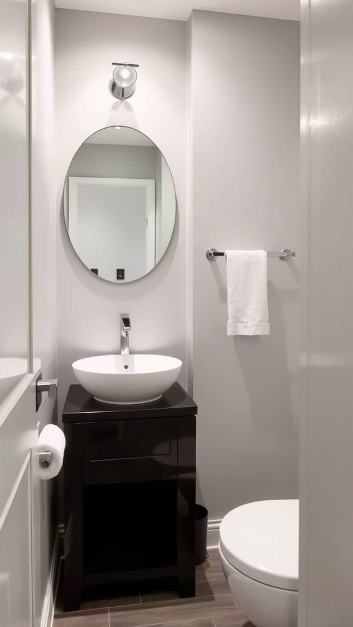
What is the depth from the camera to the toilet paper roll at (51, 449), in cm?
135.5
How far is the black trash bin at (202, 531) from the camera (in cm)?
227.5
